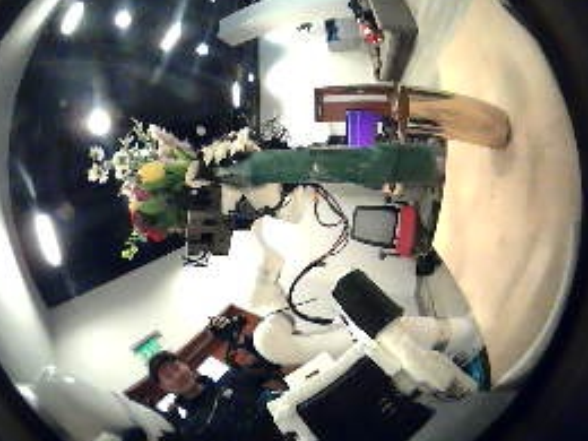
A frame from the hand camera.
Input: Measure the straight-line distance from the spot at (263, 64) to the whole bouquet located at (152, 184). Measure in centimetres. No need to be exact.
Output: Around 479 centimetres
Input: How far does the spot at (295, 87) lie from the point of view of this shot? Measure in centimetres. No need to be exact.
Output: Around 313 centimetres
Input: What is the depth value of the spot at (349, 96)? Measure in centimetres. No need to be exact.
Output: Around 286 centimetres
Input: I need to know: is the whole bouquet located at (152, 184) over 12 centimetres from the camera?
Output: Yes
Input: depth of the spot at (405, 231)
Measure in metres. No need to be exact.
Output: Around 1.46 metres
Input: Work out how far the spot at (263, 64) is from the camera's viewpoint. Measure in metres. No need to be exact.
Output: Around 3.15 metres
